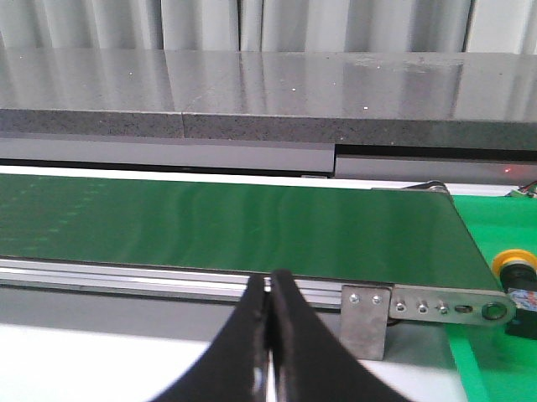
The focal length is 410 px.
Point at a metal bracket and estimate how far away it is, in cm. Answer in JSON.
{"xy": [365, 320], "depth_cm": 30.5}
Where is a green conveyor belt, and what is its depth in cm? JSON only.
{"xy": [252, 221], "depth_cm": 37.1}
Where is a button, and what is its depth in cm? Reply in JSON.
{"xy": [513, 268], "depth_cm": 36.9}
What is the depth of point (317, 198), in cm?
40.8
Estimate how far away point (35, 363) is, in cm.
31.9
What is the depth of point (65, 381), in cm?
30.5
